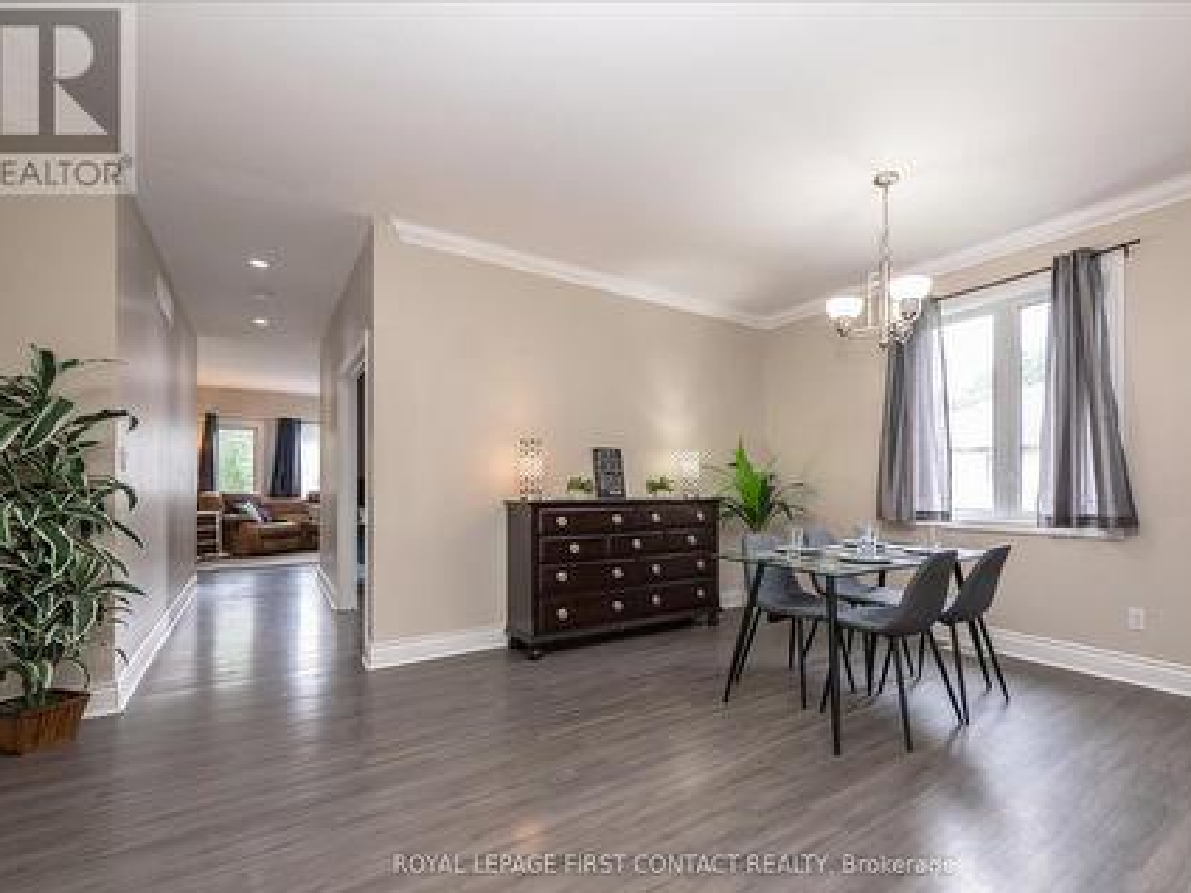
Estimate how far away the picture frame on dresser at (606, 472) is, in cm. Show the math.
Opposite edges: (606, 446), (610, 498)
Actual size: about 39.8 cm
Size in pixels = sqrt((610 - 606)^2 + (498 - 446)^2) = 52 px
Focal length: about 600 px
Distance from the camera = focal length * actual size / size in pixels = 600 * 39.8 / 52 = 459.2 cm
